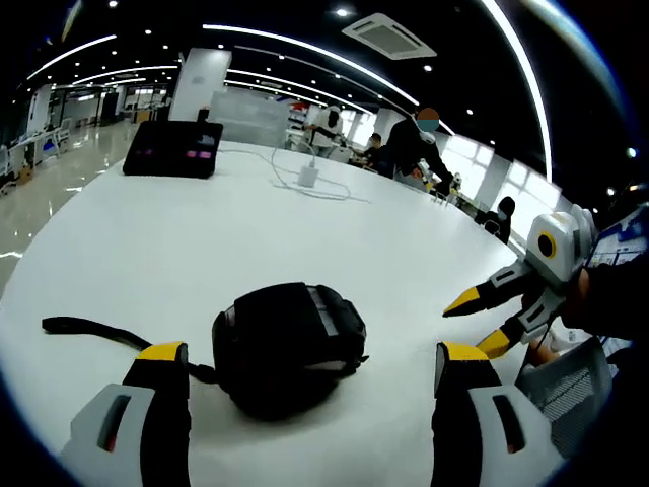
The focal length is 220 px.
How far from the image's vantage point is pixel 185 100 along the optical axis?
10.570ft

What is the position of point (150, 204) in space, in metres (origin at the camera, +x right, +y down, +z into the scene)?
(-0.277, -0.068, 0.269)

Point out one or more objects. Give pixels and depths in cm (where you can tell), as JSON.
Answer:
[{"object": "strap", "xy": [91, 330]}, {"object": "tape measure", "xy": [288, 345], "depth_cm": 8.2}]

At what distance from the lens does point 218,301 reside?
0.181 meters

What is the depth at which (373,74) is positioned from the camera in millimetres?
3414

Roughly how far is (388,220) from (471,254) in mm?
340

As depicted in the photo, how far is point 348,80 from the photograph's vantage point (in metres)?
4.228

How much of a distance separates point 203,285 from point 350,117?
674.7cm

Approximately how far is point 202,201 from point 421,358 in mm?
395

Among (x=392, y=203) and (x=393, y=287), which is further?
(x=392, y=203)

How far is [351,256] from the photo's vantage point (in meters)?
0.327

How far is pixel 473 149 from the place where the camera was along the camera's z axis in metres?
4.504

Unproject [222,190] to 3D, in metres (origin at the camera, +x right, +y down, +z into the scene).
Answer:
(-0.192, -0.111, 0.389)

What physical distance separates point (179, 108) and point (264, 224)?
16.849 feet

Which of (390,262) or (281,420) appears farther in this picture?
(390,262)

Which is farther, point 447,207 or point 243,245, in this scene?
point 447,207

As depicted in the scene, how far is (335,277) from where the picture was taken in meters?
0.269

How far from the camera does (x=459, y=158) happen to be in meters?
4.987
